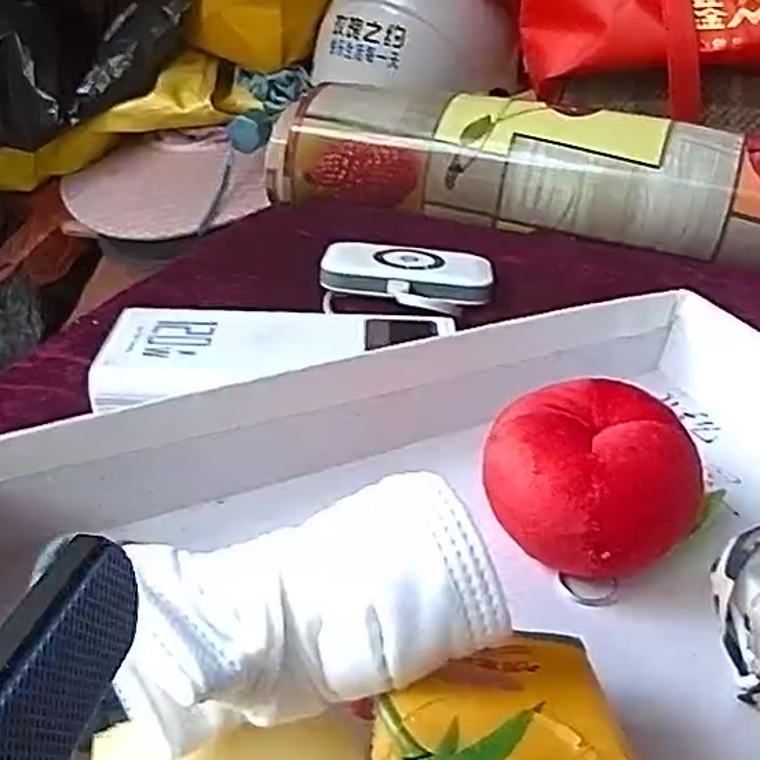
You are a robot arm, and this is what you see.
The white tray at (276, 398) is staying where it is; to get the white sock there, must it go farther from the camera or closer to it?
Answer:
farther
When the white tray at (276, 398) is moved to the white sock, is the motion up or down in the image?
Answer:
down
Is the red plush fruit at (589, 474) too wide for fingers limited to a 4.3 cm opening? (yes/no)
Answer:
yes
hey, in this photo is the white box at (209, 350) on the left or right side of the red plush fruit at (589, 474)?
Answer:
left
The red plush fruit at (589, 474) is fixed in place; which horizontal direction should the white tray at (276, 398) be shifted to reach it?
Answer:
right
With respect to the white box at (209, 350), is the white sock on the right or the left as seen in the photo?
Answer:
right
